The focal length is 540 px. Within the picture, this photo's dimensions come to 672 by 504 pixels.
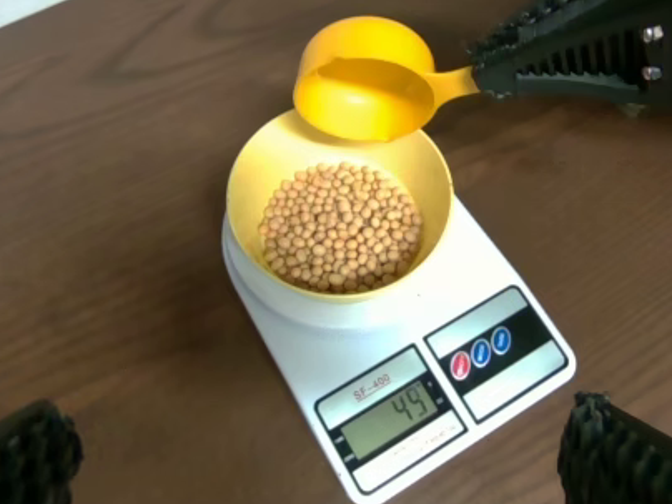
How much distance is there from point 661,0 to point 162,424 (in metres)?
0.31

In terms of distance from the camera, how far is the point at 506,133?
16.00 inches

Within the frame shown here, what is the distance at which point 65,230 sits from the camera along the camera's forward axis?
1.217 feet

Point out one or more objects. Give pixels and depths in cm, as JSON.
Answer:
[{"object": "pale yellow bowl", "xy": [253, 178], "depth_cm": 30.9}, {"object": "screen", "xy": [400, 410], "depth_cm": 30.4}, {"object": "white scale", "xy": [518, 366], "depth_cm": 31.4}]

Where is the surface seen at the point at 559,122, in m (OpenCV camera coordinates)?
(0.169, -0.098, 0.411)

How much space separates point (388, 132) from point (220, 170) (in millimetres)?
168

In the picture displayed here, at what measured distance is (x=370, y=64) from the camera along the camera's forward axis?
0.767 feet

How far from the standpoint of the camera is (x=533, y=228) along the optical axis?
0.37 metres

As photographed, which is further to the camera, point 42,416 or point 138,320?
point 138,320

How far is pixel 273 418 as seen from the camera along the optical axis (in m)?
0.32

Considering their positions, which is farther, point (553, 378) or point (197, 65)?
point (197, 65)

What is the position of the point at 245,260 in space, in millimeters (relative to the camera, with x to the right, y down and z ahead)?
(-51, 5, 305)

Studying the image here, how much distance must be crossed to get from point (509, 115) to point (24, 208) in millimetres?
365

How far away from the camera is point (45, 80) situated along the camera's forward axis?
1.413 ft

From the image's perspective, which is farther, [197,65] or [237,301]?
[197,65]

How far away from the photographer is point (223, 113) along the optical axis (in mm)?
415

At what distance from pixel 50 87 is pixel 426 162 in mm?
319

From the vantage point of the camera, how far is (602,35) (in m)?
0.19
